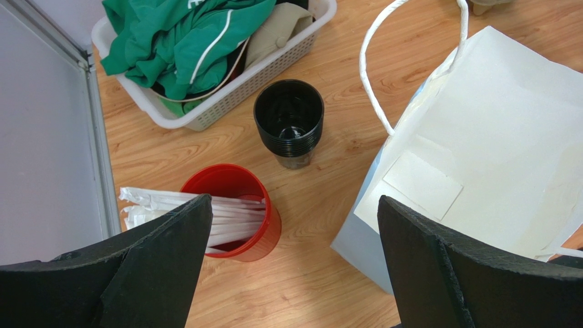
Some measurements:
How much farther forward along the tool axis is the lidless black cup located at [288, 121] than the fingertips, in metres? roughly 0.258 m
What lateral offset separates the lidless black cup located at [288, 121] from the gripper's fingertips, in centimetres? 1.2 cm left
